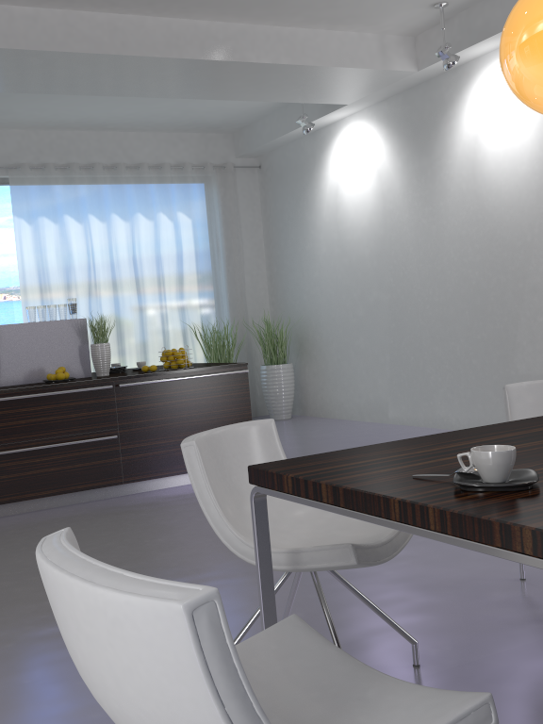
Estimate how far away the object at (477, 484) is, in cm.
160.8
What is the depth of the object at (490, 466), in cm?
160.8
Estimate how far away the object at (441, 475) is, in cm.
170.2
